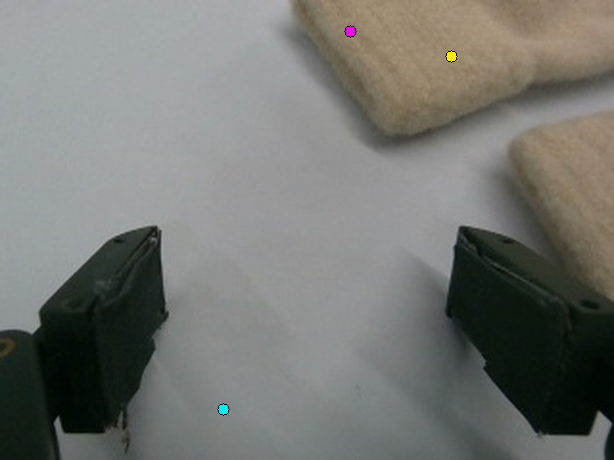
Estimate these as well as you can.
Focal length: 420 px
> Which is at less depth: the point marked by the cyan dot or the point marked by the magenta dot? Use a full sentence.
Depth-wise, of the point marked by the cyan dot and the point marked by the magenta dot, the nearer is the point marked by the cyan dot.
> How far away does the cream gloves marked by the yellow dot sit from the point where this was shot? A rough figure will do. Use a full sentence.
The camera's distance to the cream gloves marked by the yellow dot comes out to 0.13 meters.
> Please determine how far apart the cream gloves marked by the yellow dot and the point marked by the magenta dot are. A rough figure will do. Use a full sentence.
The real-world distance between the cream gloves marked by the yellow dot and the point marked by the magenta dot is approximately 0.03 meters.
